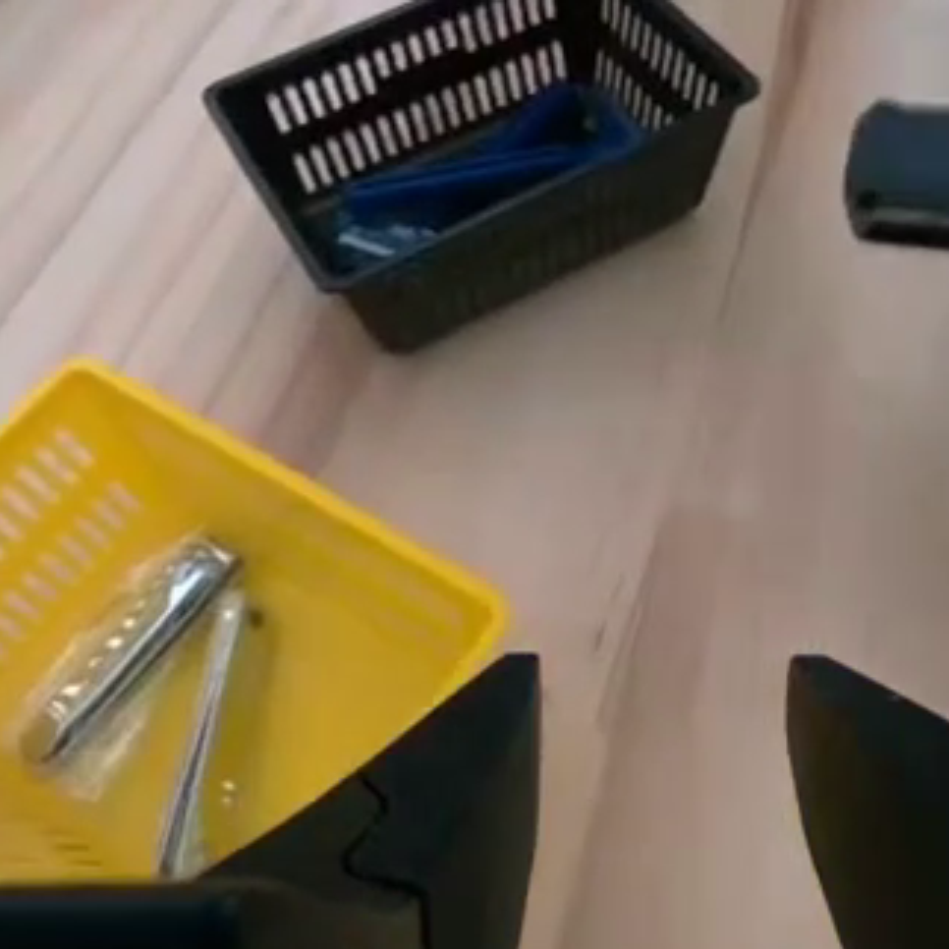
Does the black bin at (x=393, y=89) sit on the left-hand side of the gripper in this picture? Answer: Yes
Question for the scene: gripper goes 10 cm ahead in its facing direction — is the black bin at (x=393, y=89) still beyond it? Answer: Yes
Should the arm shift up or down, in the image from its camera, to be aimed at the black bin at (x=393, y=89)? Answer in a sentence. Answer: Going by the hand-eye camera, the hand must shift toward the black bin at (x=393, y=89) up.
